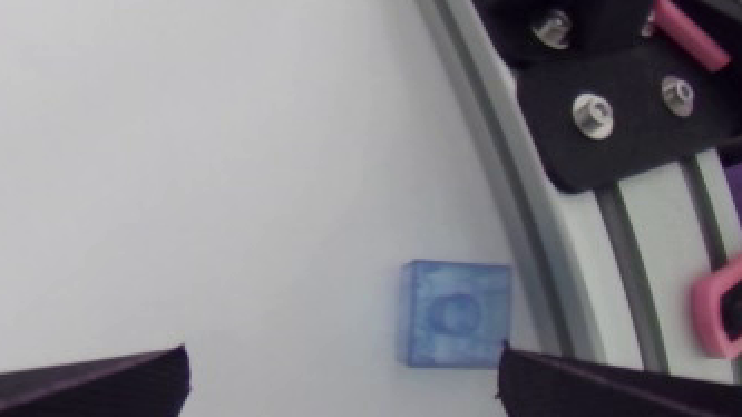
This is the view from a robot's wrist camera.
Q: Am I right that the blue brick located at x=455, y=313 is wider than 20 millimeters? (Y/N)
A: Y
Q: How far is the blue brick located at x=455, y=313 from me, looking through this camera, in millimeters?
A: approx. 145 millimeters
